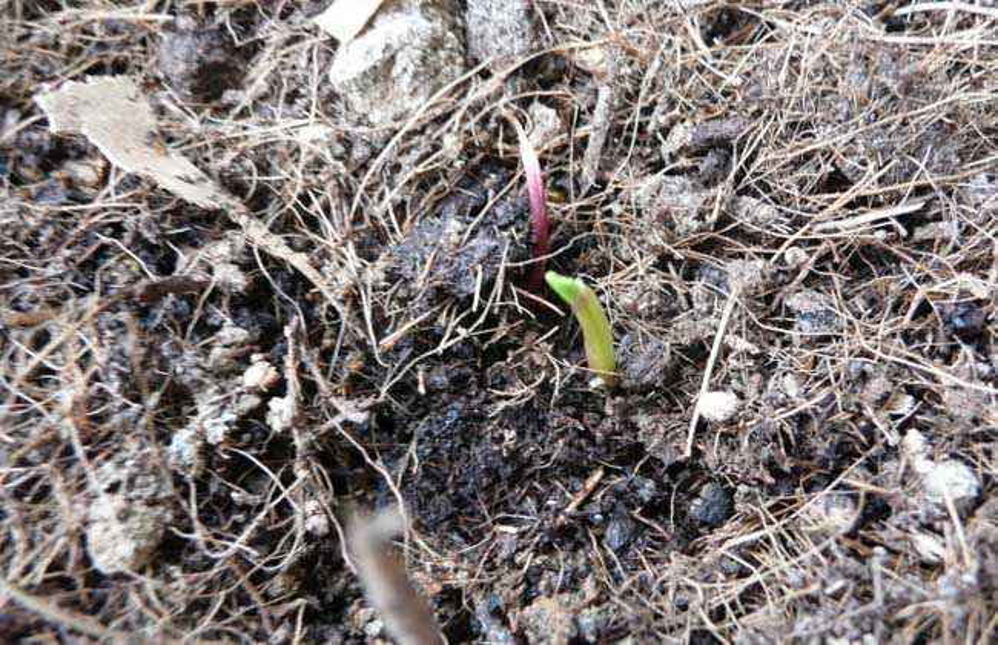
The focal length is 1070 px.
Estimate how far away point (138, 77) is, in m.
0.180
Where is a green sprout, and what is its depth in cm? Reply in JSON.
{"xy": [588, 323], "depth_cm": 15.4}
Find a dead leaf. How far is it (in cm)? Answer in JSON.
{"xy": [126, 134], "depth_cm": 17.1}
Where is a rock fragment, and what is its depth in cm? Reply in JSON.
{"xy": [128, 512], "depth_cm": 14.7}
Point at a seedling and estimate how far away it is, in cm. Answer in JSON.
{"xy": [535, 208], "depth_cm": 16.6}
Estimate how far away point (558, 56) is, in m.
0.180
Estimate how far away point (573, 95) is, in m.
0.177
